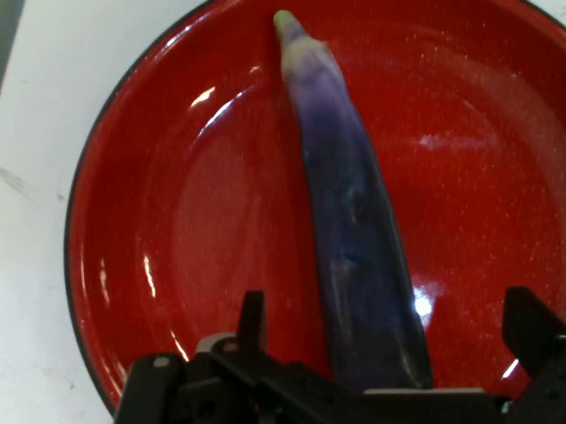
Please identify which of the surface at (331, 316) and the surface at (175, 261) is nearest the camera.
the surface at (331, 316)

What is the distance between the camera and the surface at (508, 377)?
about 22.6 centimetres

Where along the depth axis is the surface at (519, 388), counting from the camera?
about 22.5 centimetres

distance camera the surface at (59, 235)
about 25.5 centimetres

